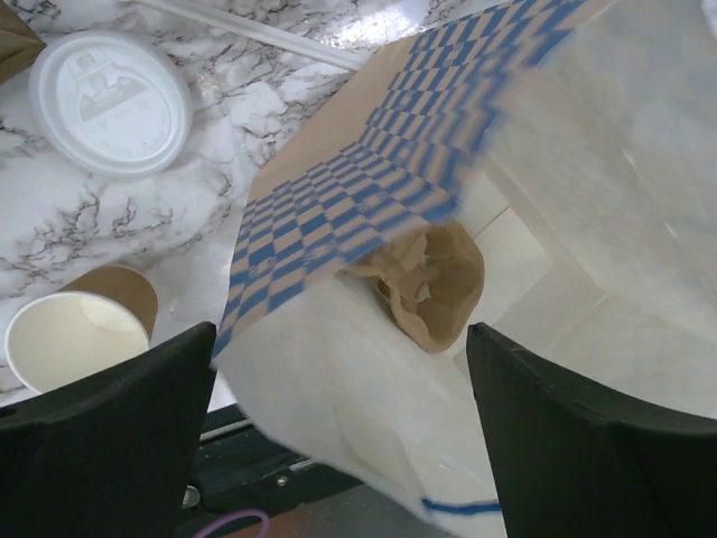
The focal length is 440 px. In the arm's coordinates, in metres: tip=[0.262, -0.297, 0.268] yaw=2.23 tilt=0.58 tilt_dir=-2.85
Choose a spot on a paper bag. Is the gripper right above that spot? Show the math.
Paper bag: pixel (20, 45)
Where the gripper would land: (289, 202)
Offset right in the picture ≈ -0.155 m
Offset up in the picture ≈ 0.110 m
Picture right, in the arm's axes = (cos(yaw), sin(yaw)) = (cos(2.23), sin(2.23)) = (-0.612, 0.790)
Picture up, in the arm's axes = (-sin(yaw), cos(yaw)) = (-0.790, -0.612)
Move = offset right · picture right + offset up · picture up = -0.155 · (-0.612, 0.790) + 0.110 · (-0.790, -0.612) = (0.008, -0.190) m
Goal = tip + move = (0.262, -0.297) + (0.008, -0.190) = (0.270, -0.487) m
Length of the move = √(0.008² + (-0.190)²) = 0.190 m
Lined up (within 0.02 m)? 0.190 ≥ 0.02, so no
